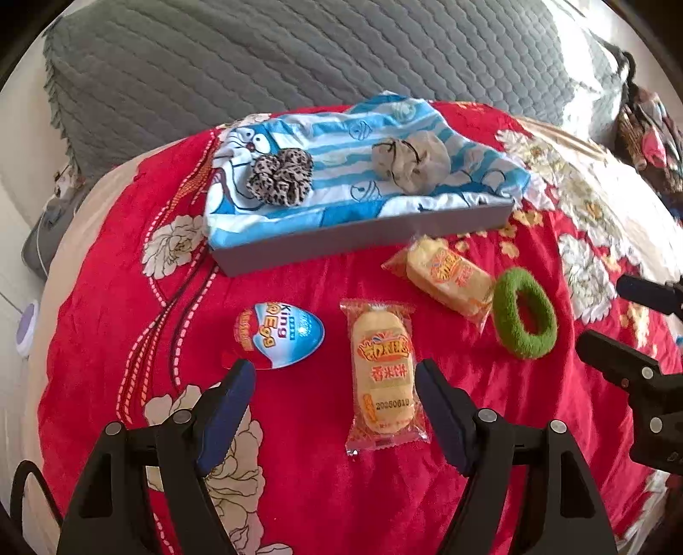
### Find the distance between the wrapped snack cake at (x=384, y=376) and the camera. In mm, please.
159 mm.

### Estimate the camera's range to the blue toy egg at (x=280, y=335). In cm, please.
16.8 cm.

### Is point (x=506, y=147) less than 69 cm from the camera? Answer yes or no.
Yes.

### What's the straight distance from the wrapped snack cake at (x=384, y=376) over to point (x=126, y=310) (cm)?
25.6 cm.

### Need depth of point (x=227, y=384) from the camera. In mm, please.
90 mm.

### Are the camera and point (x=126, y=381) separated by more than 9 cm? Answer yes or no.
Yes.

